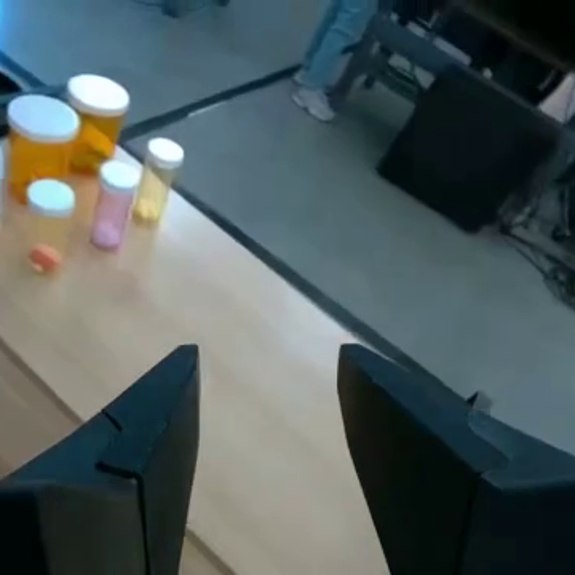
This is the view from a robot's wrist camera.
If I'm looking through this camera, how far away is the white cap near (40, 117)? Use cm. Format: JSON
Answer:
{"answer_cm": 34.0}
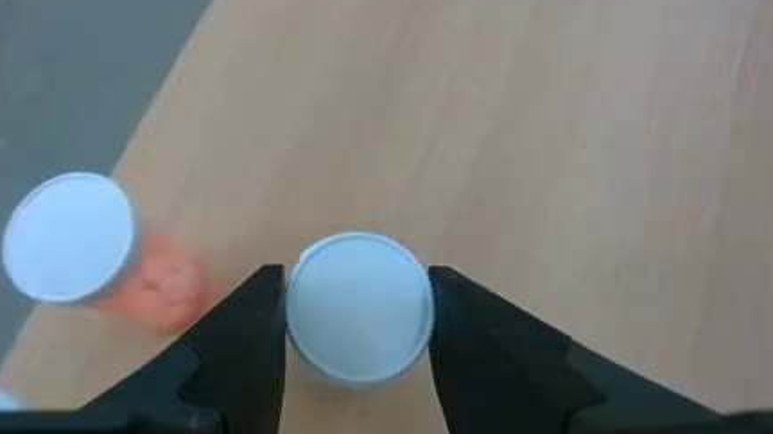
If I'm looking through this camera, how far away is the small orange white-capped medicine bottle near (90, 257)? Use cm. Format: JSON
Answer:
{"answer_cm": 10.8}
